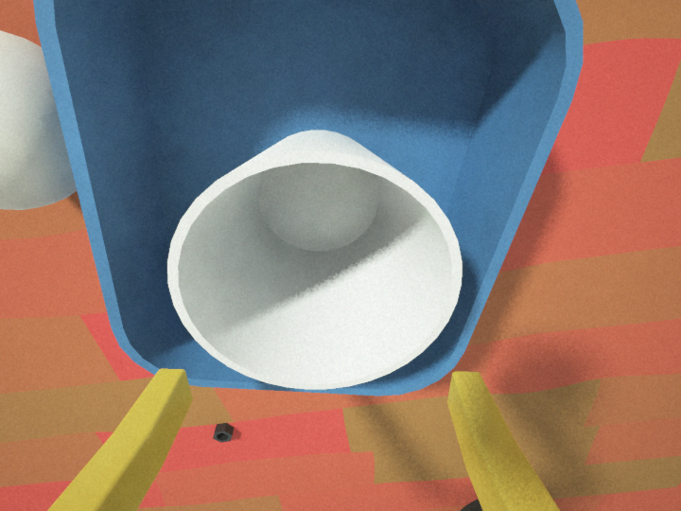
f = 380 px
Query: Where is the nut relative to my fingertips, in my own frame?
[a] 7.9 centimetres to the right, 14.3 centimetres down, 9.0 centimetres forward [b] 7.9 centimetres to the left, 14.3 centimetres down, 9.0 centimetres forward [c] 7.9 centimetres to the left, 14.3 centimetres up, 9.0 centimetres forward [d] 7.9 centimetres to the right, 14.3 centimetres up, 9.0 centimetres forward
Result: b
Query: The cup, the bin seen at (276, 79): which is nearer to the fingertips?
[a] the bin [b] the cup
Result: b
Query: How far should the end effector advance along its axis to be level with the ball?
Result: 2.9 centimetres
